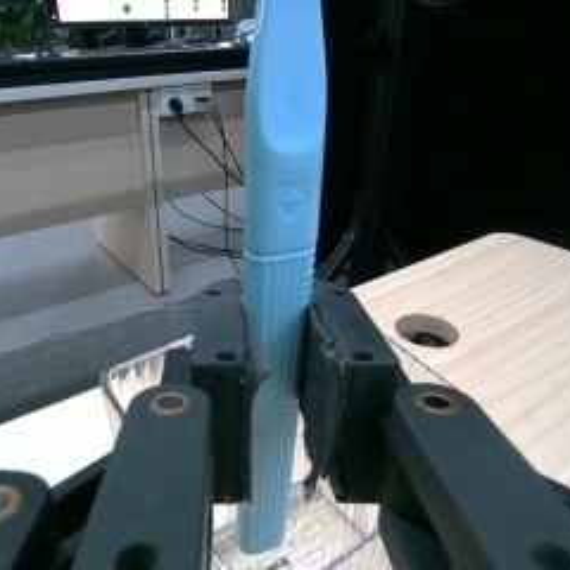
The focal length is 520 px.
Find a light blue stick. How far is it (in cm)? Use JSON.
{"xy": [288, 100], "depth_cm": 7.8}
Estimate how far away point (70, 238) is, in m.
2.254
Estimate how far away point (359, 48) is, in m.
1.271
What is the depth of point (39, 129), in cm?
132.7
